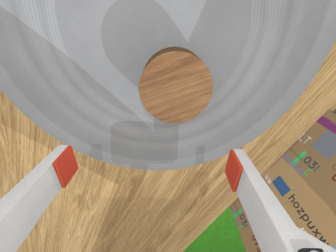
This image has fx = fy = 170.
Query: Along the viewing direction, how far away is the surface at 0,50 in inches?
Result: About 4.9 in from the camera.
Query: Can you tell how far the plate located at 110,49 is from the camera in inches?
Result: 5.4 in.
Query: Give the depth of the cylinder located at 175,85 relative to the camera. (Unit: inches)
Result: I'd estimate 5.0 in.
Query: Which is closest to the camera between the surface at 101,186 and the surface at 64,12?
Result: It looks like the surface at 64,12 is nearer.
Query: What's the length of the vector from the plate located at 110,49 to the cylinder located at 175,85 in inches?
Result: roughly 2.5 in
